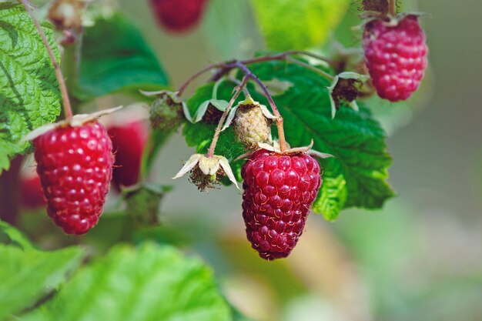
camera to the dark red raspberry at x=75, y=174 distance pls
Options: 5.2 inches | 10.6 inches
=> 10.6 inches
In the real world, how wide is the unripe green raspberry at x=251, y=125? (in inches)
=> 0.3 inches.
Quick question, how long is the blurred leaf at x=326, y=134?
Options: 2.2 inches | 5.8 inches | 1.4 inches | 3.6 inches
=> 2.2 inches
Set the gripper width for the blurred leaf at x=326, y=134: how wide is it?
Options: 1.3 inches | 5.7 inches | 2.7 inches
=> 1.3 inches
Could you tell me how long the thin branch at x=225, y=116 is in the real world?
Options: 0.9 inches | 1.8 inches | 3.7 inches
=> 0.9 inches
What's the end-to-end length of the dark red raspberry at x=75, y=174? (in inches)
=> 1.0 inches.
